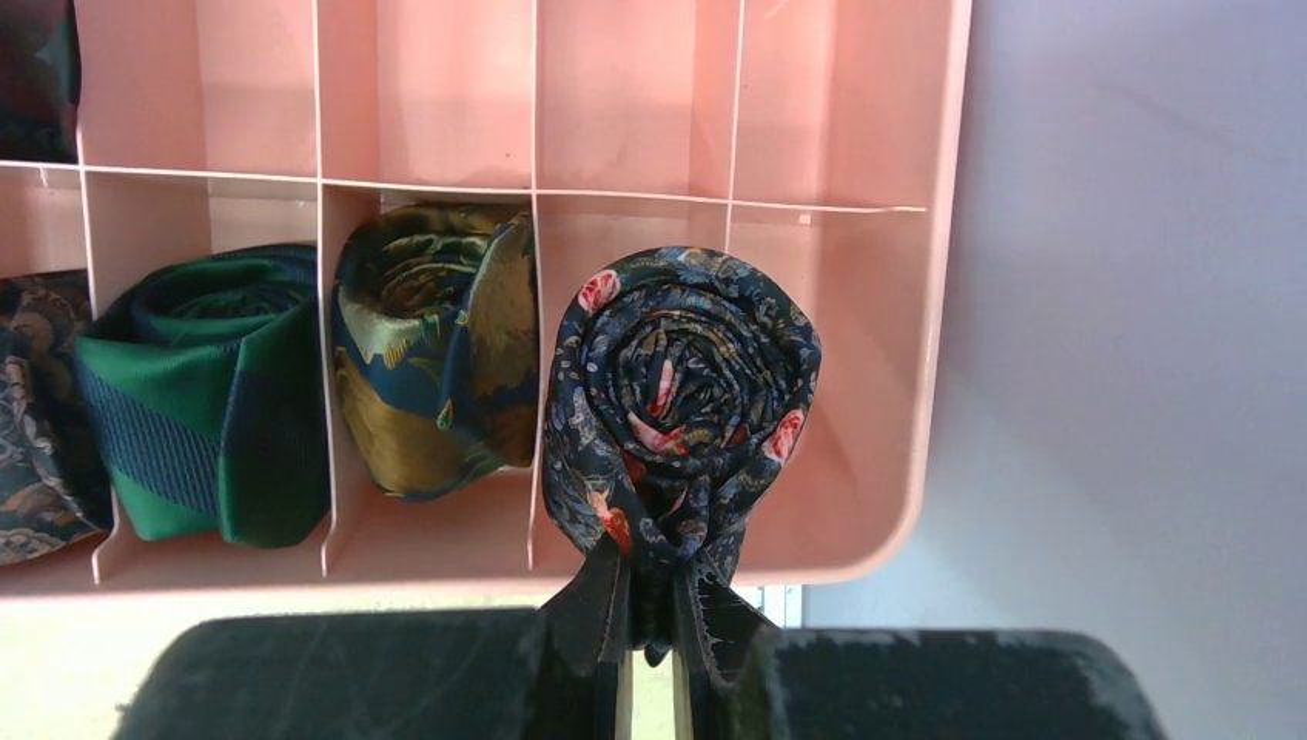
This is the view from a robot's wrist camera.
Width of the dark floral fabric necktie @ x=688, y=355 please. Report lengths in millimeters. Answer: 49 millimeters.
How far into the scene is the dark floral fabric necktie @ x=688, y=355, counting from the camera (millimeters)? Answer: 135 millimeters.
